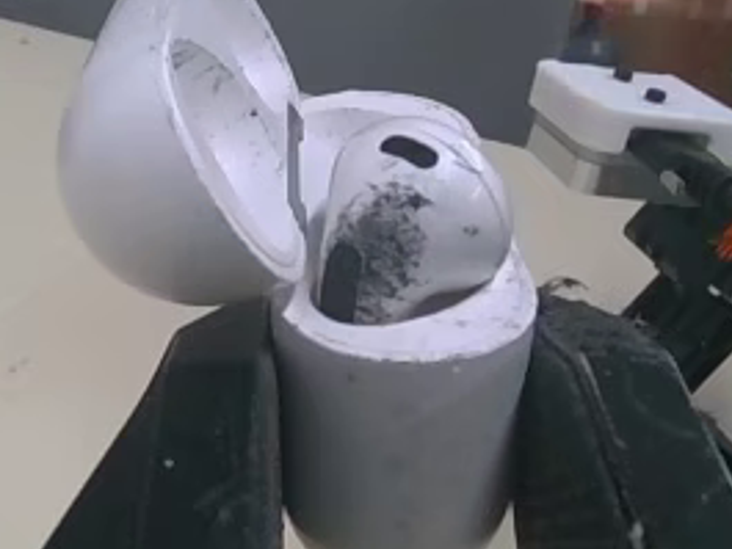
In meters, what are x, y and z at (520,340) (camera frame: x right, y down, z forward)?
(0.011, 0.005, 0.079)

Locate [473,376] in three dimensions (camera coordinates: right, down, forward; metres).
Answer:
(0.008, 0.007, 0.078)

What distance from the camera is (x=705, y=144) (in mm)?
274

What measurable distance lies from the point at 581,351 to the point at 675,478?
14 millimetres

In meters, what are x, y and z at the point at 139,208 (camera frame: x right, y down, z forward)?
(-0.017, -0.005, 0.079)

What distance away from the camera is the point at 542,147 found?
0.297 m

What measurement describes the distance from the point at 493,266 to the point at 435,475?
1.6 centimetres

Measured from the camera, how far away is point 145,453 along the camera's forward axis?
0.069 meters

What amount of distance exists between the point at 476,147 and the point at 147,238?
1.05 inches

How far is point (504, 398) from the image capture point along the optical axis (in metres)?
0.081

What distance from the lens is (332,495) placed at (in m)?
0.083

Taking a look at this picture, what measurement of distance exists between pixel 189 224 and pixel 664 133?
0.215 m

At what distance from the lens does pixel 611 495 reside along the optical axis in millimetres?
68

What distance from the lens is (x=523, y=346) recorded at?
0.262 feet

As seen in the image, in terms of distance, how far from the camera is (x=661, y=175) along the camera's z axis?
273 mm

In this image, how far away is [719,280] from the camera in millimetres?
302
